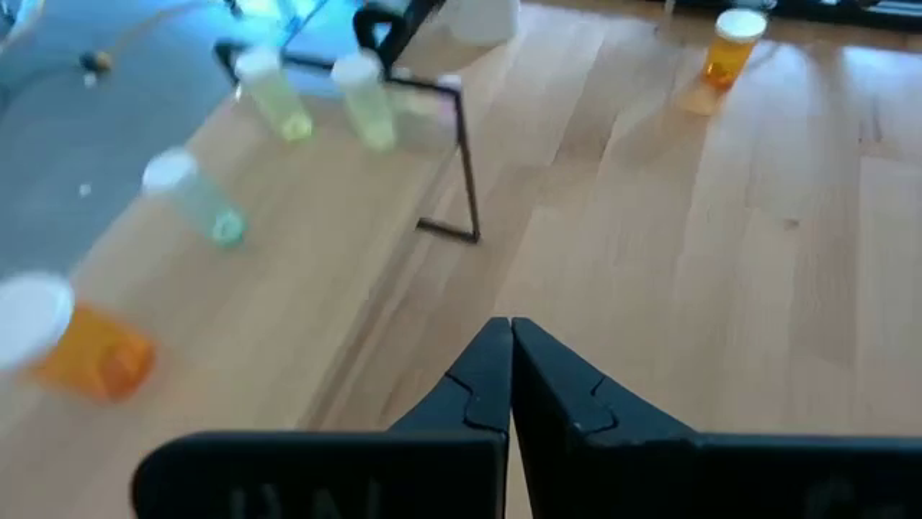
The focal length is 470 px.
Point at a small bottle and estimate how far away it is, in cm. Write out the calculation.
Pixel: (257, 65)
Edge pixels: (257, 103), (292, 86)
Size in pixels = √((292 − 257)² + (103 − 86)²) = 39 px
Real size ≈ 2.5 cm
Distance from the camera = focal length × real size / size in pixels = 470 × 2.5 / 39 = 30.1 cm
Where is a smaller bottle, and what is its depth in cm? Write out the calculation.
Pixel: (356, 72)
Edge pixels: (350, 54), (385, 151)
Size in pixels = √((385 − 350)² + (151 − 54)²) = 103 px
Real size ≈ 6.6 cm
Distance from the camera = focal length × real size / size in pixels = 470 × 6.6 / 103 = 30.1 cm
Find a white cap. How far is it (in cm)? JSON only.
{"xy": [36, 293], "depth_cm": 21.4}
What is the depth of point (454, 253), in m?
0.449
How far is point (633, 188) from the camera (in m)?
0.466
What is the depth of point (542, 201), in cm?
47.0
